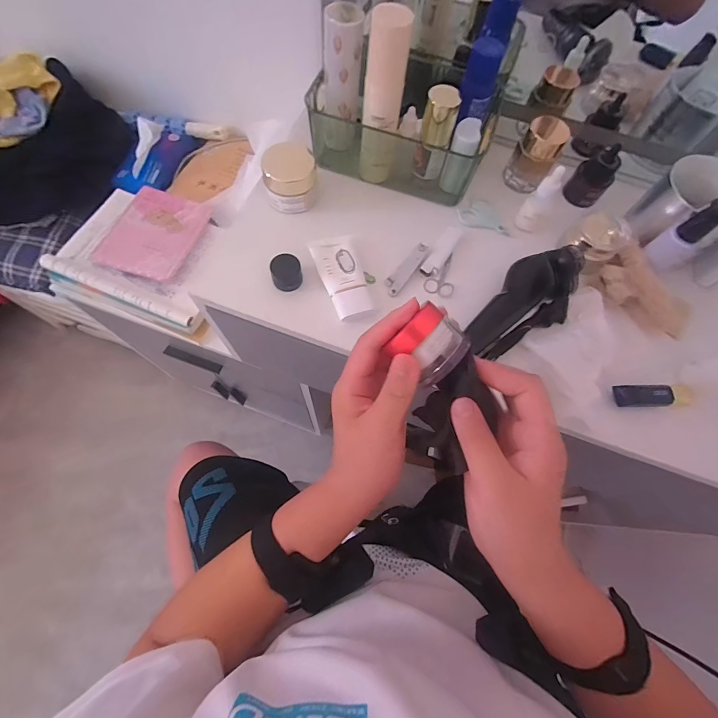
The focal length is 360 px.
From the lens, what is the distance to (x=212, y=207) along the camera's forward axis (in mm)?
641

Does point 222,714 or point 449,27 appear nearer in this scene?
point 222,714

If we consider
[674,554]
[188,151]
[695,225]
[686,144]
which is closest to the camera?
[695,225]

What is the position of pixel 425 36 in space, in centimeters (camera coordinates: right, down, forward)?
(9.8, -47.6, 52.6)

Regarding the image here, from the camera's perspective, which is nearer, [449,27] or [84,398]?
[449,27]

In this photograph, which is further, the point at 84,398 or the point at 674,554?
the point at 84,398

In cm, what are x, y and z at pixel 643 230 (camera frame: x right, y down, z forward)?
(35.1, -15.9, 44.0)

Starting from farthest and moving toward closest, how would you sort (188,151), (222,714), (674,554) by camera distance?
(188,151)
(674,554)
(222,714)

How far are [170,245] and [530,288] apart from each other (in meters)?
0.55

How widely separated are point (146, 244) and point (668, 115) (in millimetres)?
773

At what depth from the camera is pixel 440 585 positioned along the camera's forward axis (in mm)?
331

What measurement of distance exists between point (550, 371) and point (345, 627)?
0.959 feet

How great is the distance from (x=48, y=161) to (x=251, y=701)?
2.824 feet

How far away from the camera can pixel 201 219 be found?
2.031 ft

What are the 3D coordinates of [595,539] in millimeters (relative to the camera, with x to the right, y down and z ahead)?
(510, 391, 769)

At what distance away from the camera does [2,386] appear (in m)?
1.04

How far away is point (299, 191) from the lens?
1.409 feet

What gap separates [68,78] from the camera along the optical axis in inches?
26.51

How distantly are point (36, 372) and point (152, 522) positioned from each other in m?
0.59

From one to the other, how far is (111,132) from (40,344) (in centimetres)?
75.2

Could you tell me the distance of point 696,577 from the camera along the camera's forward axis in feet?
1.84

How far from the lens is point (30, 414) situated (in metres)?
1.07

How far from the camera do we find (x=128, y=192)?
0.64m
